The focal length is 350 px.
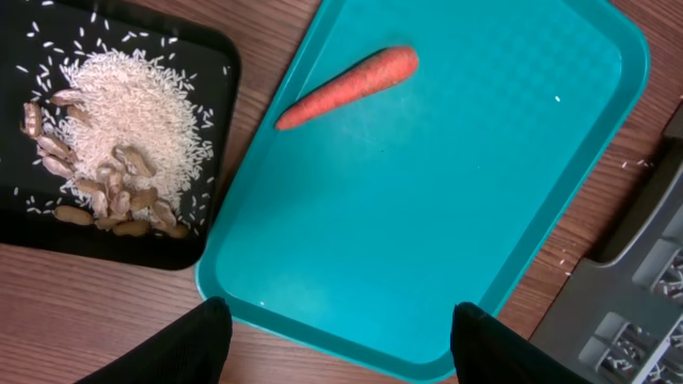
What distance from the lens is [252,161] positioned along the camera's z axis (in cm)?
29.4

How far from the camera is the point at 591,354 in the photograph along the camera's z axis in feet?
1.190

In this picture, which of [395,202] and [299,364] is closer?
[395,202]

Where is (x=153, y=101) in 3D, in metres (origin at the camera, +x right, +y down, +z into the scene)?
(-0.149, -0.072, 0.271)

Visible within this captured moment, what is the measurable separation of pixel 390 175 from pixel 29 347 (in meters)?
0.363

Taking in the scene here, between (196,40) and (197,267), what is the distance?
7.41 inches

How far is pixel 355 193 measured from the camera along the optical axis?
12.73 inches

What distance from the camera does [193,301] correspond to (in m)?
0.327

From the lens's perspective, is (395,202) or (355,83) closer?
(355,83)

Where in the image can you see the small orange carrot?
(347, 86)

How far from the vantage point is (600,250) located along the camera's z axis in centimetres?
39.3

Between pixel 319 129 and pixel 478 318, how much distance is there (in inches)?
9.57

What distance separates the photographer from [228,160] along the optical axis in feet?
0.983

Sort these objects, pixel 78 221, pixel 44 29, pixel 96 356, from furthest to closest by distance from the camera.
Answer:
pixel 96 356
pixel 78 221
pixel 44 29

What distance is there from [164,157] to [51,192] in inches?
3.75

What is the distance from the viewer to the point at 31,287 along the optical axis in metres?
0.298

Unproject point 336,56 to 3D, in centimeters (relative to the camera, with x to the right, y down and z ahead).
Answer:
(-0.5, -11.5, 29.0)

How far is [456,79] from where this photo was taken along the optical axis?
31.1 cm
